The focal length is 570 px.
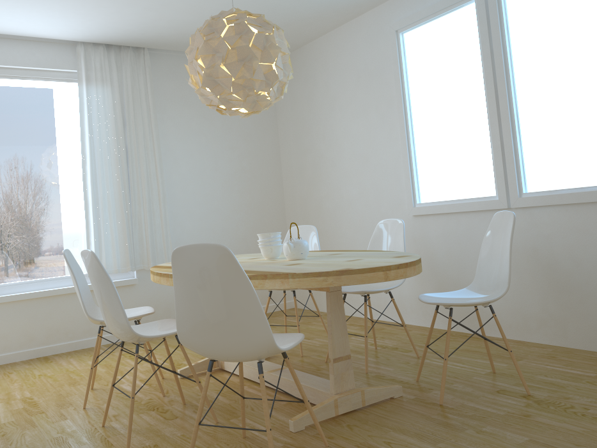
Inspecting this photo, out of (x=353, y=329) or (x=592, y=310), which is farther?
(x=353, y=329)

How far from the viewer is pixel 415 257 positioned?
266 centimetres

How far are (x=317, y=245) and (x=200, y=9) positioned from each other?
6.93 feet

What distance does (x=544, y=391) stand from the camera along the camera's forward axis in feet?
9.43

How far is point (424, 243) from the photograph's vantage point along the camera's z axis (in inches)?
179

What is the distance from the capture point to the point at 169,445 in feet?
8.50

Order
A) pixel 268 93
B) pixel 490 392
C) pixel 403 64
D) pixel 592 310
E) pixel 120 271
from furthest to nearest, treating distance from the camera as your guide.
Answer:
pixel 120 271 > pixel 403 64 > pixel 592 310 > pixel 268 93 > pixel 490 392

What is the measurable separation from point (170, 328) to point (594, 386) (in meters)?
2.13

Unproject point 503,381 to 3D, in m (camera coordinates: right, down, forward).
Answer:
(1.08, 0.83, 3.08)

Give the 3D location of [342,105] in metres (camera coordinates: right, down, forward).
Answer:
(0.41, -1.11, 5.25)

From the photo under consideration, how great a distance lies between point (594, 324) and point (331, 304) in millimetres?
1771

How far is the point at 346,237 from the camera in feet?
17.6

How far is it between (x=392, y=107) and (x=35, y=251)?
329 cm

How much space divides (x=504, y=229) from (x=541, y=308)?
3.40 feet

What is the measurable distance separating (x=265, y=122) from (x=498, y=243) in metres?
3.55

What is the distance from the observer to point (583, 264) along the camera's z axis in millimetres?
3499

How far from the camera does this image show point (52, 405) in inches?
132

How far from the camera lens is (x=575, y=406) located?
104 inches

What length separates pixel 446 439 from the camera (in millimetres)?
2399

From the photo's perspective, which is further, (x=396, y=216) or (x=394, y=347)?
(x=396, y=216)

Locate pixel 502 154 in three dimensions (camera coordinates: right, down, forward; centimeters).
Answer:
(139, -47, 384)

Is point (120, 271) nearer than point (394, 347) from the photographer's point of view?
No

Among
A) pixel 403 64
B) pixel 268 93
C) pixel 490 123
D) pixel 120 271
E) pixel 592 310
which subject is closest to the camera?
pixel 268 93
